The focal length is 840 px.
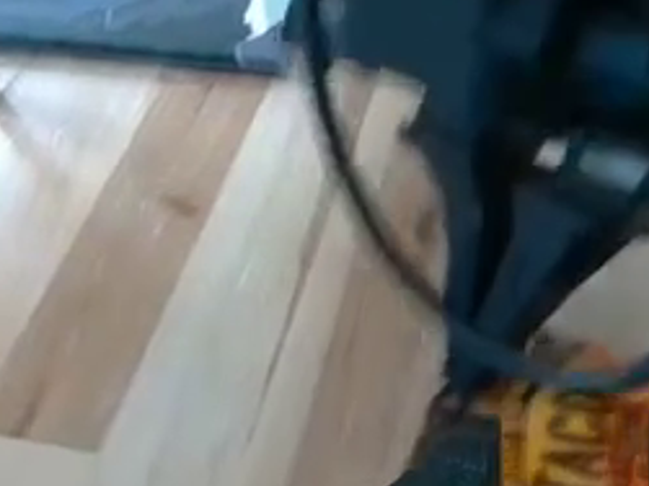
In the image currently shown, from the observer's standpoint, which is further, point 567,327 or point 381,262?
point 381,262

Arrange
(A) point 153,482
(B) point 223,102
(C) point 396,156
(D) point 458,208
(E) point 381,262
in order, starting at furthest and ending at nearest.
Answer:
1. (B) point 223,102
2. (C) point 396,156
3. (E) point 381,262
4. (A) point 153,482
5. (D) point 458,208

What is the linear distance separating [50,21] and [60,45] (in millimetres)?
14

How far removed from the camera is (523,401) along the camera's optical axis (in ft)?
0.80

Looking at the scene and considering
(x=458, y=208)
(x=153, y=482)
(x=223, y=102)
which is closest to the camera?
(x=458, y=208)

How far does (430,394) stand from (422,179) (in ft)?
0.30

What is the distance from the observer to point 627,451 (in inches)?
8.98

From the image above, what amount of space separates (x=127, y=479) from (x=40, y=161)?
0.471 feet

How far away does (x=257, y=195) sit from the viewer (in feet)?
1.06

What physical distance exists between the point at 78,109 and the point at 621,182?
23.8cm

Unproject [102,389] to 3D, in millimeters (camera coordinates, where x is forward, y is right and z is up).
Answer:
(279, -68, -47)

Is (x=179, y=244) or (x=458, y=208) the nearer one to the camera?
(x=458, y=208)

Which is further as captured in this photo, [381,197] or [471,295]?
[381,197]

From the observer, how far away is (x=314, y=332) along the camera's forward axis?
281 millimetres

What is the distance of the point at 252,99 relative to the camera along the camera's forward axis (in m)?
0.36

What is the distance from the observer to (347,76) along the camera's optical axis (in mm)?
357

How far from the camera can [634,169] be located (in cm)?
19.8

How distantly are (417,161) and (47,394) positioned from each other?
0.15 meters

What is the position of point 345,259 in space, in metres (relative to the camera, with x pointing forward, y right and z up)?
(0.299, 0.008, -0.006)

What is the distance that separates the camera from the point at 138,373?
0.28 m

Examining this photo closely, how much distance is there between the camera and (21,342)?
29.5 centimetres

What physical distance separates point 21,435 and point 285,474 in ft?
0.27

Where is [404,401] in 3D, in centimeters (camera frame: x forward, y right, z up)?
(26.0, 2.5, -5.0)
